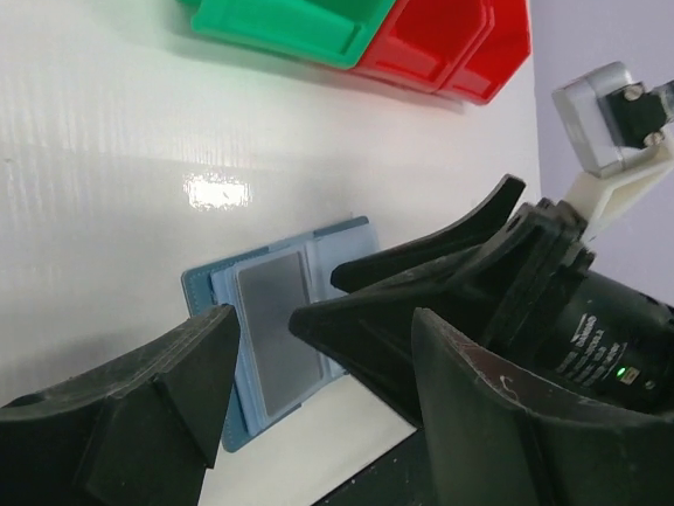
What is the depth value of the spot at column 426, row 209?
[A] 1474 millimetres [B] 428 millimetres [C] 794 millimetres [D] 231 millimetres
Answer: [B] 428 millimetres
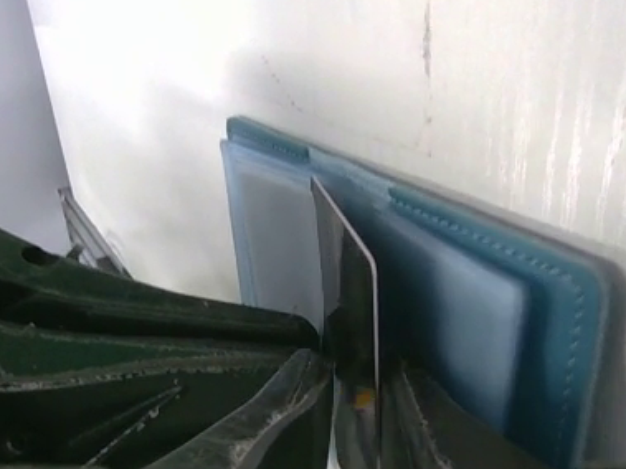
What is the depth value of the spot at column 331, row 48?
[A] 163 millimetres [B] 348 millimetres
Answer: [A] 163 millimetres
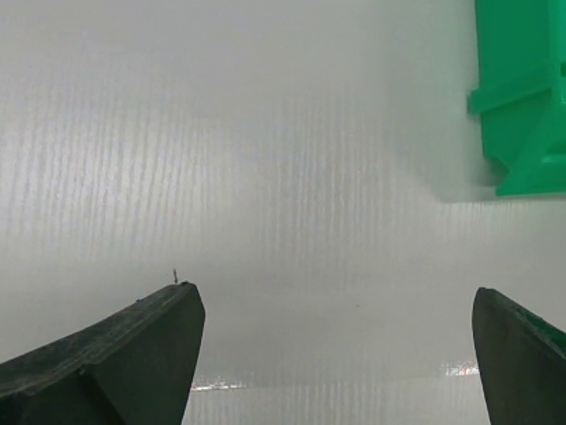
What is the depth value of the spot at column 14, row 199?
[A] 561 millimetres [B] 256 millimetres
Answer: [B] 256 millimetres
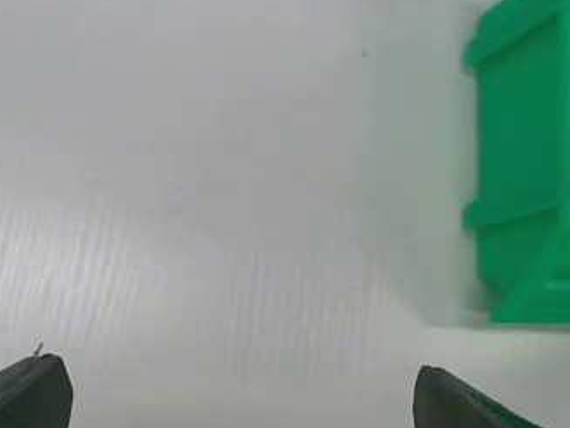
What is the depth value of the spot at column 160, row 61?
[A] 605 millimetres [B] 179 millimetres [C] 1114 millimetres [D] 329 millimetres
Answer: [D] 329 millimetres
